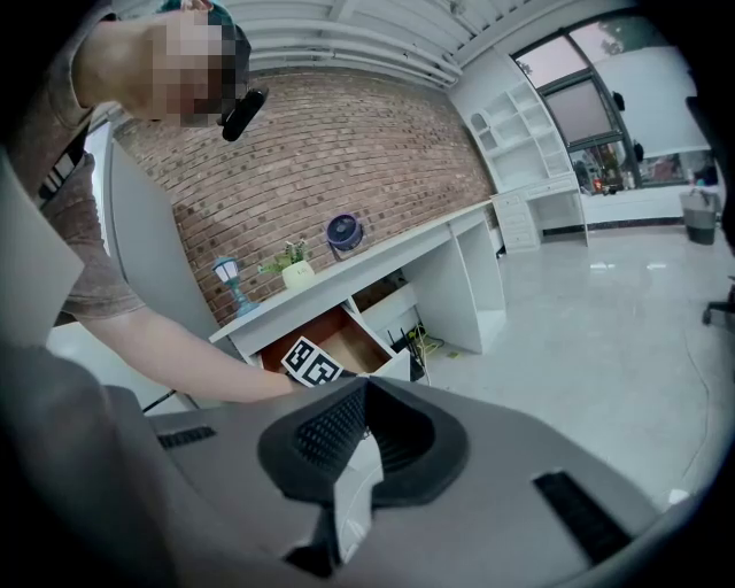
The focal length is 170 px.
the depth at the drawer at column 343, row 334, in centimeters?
55.4 cm
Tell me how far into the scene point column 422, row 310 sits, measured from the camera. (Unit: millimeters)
1105 mm
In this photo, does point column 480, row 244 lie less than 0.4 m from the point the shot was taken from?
no
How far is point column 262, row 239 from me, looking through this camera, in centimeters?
82.3 cm
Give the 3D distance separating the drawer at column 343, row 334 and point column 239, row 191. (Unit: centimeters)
94.8 cm
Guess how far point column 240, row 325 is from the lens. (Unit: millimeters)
314 mm
